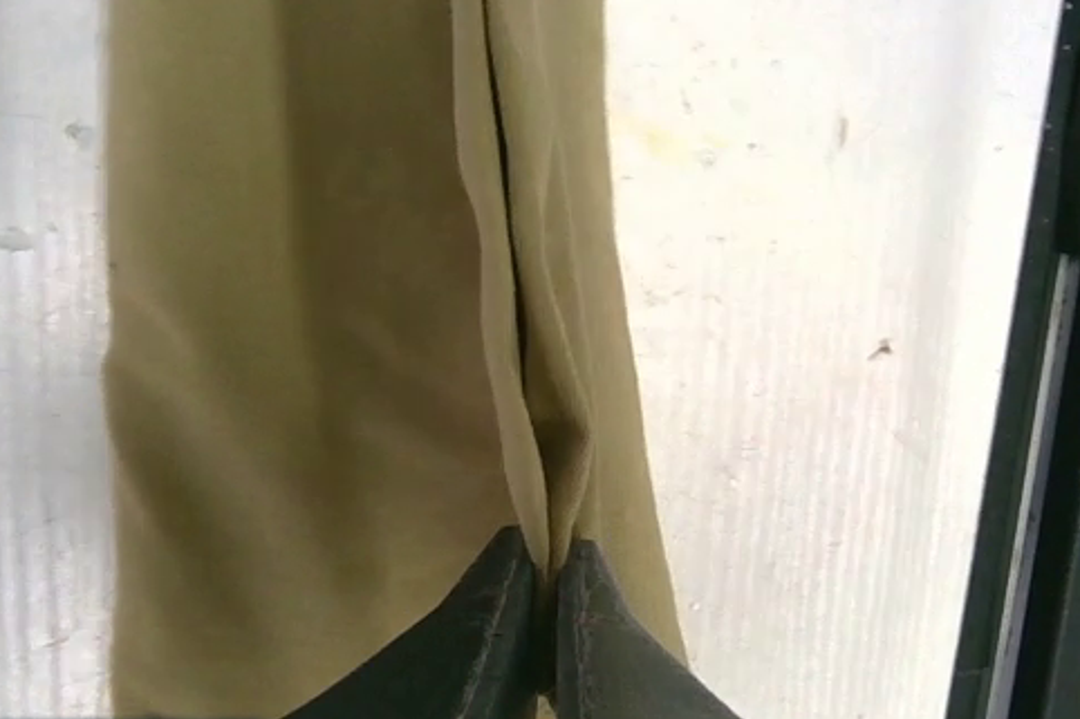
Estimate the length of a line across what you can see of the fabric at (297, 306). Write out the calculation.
Actual span ~ 9.4 cm
Edge pixels: (113, 309), (622, 301)
Span in the image = sqrt((622 - 113)**2 + (309 - 301)**2) = 509 px
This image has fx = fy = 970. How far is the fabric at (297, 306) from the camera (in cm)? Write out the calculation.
Depth = focal length * actual span / span in the image = 970 * 9.4 / 509 = 17.9 cm
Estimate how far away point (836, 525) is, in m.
0.232
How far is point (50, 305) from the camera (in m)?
0.165
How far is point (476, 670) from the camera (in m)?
0.091
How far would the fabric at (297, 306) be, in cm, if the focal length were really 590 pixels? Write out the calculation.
Depth = focal length * actual span / span in the image = 590 * 9.4 / 509 = 10.9 cm
